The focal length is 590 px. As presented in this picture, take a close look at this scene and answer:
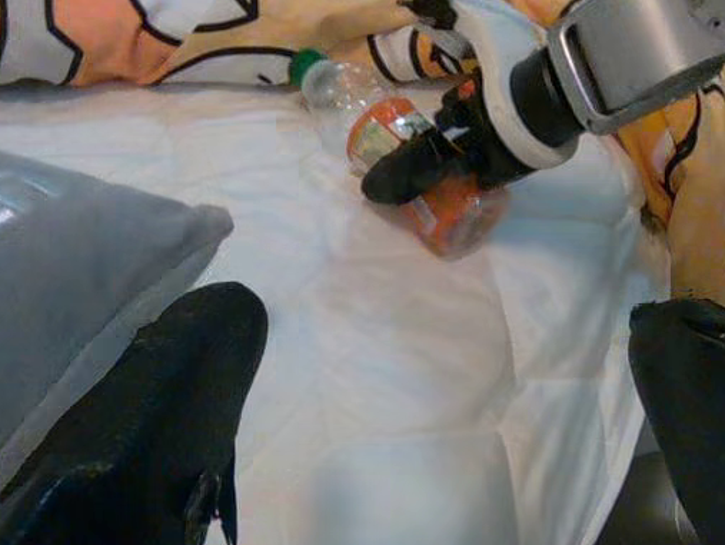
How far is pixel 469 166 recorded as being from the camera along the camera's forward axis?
316mm

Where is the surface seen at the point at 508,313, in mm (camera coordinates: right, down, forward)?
(81, 23, 325)

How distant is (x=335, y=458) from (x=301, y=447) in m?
0.02

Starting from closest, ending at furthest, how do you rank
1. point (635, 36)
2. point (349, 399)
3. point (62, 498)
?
point (62, 498) < point (635, 36) < point (349, 399)

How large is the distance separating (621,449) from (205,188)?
0.30 meters

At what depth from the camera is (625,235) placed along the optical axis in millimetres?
382

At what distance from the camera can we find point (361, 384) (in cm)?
29.2

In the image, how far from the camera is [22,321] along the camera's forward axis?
176 millimetres

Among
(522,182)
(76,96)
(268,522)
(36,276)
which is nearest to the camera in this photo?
(36,276)

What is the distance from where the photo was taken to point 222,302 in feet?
0.30

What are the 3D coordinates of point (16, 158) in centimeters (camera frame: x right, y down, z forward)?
(-12.0, -4.0, 21.1)

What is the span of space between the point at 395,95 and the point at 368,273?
124 mm

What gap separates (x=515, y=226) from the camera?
35.5 centimetres

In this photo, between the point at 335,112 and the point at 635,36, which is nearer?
the point at 635,36

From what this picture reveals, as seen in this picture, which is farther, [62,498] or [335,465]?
[335,465]

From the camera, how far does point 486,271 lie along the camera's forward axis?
0.34 meters

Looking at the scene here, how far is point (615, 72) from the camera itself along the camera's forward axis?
0.776 ft

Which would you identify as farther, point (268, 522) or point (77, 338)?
point (268, 522)

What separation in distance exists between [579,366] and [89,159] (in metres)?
0.33

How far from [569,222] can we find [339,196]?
0.14 m

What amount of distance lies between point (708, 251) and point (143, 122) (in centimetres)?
42.3

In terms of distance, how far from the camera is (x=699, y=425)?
8.0 cm

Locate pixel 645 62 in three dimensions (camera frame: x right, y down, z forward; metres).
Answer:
(0.111, -0.082, 0.225)
